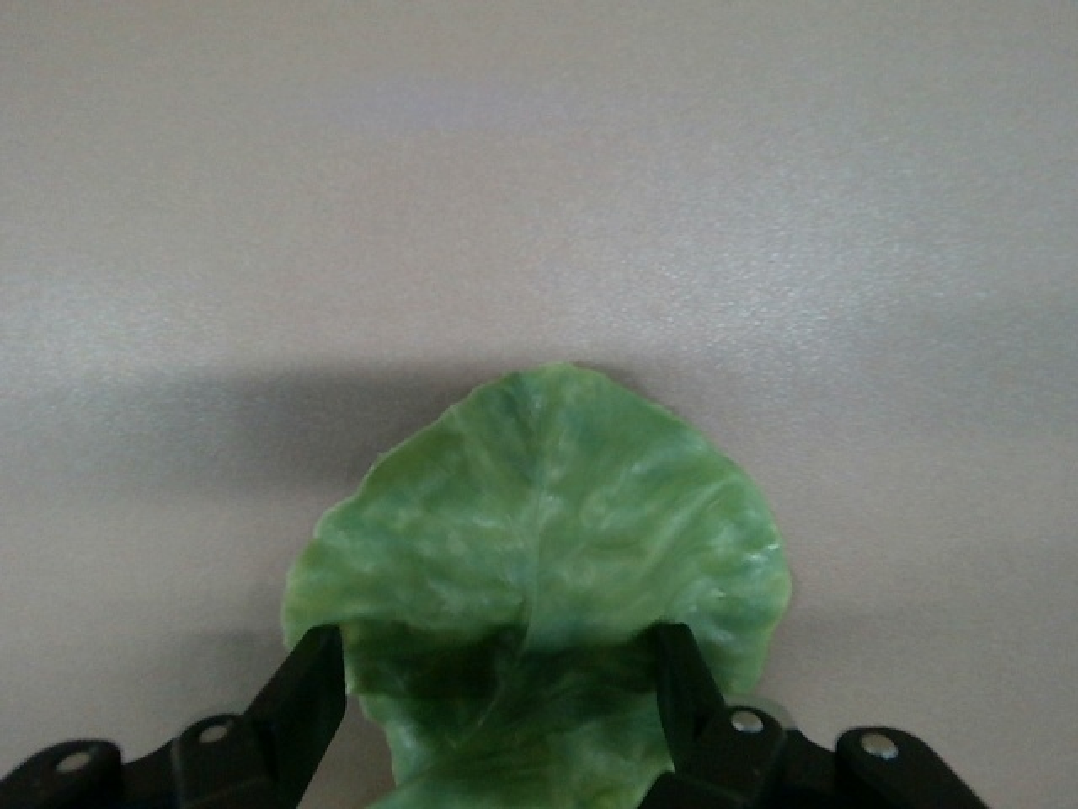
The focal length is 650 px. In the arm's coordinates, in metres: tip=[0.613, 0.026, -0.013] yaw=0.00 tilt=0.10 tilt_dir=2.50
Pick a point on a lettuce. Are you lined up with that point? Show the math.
Lettuce: pixel (496, 572)
Spot straight below the gripper: (500, 644)
Error right in the picture ≈ 0.002 m
Error up in the picture ≈ 0.026 m
Picture right, in the arm's axes = (cos(yaw), sin(yaw)) = (cos(0.00), sin(0.00)) = (1.000, 0.000)
Picture up, in the arm's axes = (-sin(yaw), cos(yaw)) = (0.000, 1.000)
Move = error right × picture right + error up × picture up = 0.002 × (1.000, 0.000) + 0.026 × (0.000, 1.000) = (0.002, 0.026) m
New position = tip + move = (0.613, 0.026) + (0.002, 0.026) = (0.615, 0.052) m
Length of the move = √(0.002² + 0.026²) = 0.026 m
Lined up (within 0.02 m)? 0.026 ≥ 0.02, so no
